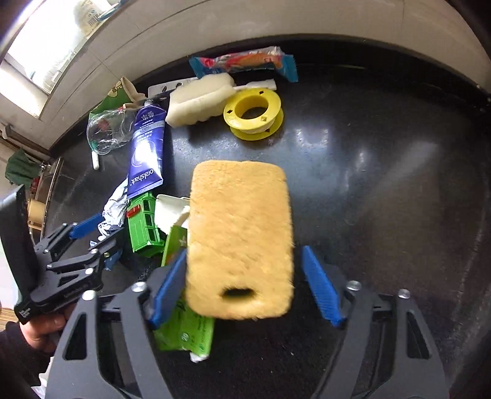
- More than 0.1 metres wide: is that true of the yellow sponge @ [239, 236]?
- no
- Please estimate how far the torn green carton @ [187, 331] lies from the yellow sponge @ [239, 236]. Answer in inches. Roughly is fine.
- 3 inches
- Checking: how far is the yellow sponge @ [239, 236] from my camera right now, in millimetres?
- 105 millimetres
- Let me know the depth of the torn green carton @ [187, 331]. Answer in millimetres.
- 107 millimetres
